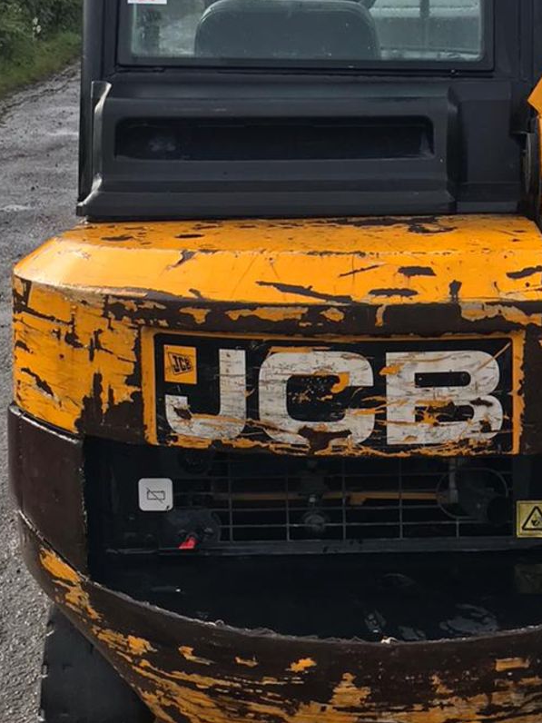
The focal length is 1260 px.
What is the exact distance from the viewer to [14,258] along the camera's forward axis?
8540 millimetres

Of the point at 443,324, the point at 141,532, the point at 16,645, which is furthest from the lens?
the point at 16,645

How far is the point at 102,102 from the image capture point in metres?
2.94

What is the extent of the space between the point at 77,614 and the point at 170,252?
2.44 ft

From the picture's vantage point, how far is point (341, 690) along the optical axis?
8.01 feet

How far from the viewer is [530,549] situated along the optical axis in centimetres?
267

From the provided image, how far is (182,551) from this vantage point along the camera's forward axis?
8.78 feet

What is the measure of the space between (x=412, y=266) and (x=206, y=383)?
0.45 meters

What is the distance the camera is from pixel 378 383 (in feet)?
7.65

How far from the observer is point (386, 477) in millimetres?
2604

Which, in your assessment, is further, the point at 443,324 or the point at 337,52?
the point at 337,52

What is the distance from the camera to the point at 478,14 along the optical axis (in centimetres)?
305

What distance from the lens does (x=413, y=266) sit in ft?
7.94

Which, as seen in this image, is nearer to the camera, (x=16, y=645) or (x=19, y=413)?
(x=19, y=413)

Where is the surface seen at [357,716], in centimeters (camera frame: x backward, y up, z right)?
(-247, -65, 17)

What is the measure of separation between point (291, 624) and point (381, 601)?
189 millimetres

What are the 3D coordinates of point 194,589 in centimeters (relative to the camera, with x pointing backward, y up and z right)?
(-264, -45, -14)

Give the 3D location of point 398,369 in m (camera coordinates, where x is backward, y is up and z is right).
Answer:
(-2.33, -0.01, 0.23)

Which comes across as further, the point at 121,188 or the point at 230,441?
the point at 121,188

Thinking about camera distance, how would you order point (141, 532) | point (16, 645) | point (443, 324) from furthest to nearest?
point (16, 645) > point (141, 532) > point (443, 324)

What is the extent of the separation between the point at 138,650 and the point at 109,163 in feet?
3.47

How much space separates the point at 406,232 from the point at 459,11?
734 mm

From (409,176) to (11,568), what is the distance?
92.3 inches
